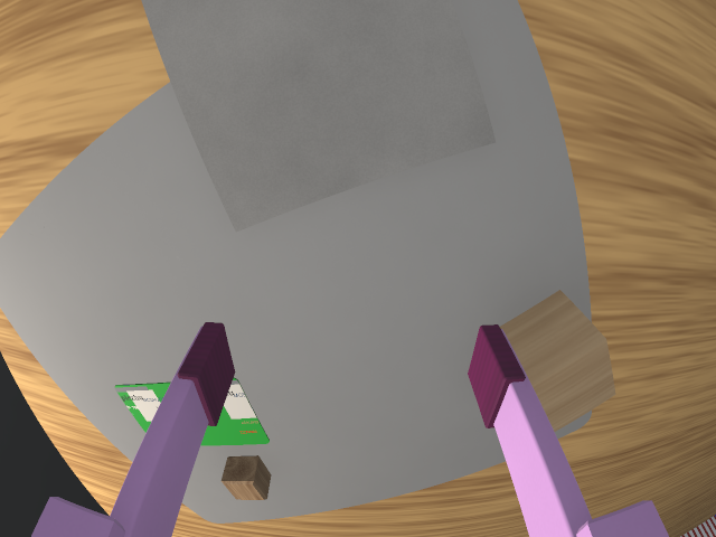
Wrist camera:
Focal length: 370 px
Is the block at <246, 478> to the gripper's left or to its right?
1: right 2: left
2
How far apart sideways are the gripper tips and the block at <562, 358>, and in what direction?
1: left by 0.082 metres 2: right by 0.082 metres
2
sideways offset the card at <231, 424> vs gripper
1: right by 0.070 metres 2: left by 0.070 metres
2
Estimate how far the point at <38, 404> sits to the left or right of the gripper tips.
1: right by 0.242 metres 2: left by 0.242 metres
2
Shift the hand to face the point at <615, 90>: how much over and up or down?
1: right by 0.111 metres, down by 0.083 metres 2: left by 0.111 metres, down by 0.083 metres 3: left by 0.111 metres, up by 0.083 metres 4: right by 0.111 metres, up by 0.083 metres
4
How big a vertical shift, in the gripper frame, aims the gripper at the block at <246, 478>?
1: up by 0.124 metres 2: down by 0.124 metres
2
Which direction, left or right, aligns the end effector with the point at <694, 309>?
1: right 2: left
1
